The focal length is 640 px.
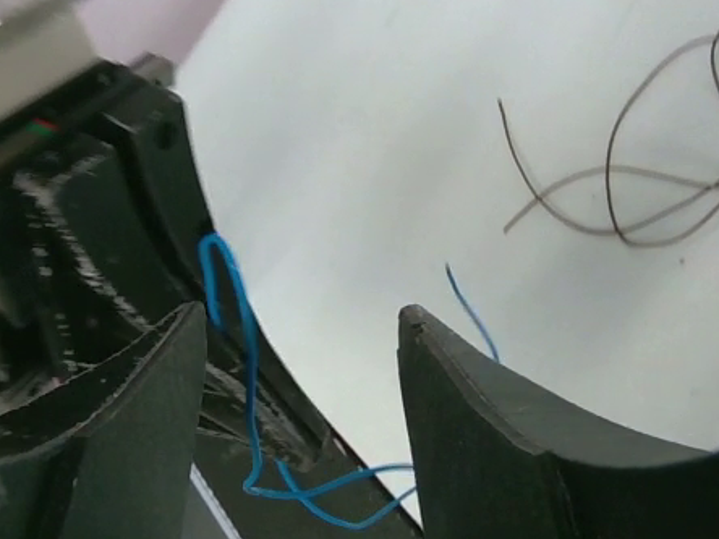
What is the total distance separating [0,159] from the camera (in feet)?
0.45

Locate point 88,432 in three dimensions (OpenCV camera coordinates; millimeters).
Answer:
(-33, 20, 74)

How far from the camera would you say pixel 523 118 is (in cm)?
49.9

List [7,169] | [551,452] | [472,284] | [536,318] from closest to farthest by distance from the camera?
[551,452] → [7,169] → [536,318] → [472,284]

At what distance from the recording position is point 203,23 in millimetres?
771

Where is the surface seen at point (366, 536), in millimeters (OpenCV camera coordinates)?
(4, 196, 473)

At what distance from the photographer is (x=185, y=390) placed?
12.6cm

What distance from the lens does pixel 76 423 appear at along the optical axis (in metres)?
0.08

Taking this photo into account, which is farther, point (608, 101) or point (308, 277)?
point (308, 277)

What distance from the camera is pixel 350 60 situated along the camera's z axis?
60.9 cm

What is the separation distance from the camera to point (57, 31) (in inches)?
5.76

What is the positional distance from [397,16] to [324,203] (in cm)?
19.1

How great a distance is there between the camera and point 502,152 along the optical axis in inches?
19.71

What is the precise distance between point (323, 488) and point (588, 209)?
288 mm

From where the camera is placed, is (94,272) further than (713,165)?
No

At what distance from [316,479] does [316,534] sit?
4.0 centimetres

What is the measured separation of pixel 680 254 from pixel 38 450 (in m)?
0.43

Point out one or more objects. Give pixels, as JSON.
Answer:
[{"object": "dark brown wire", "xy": [612, 169]}]
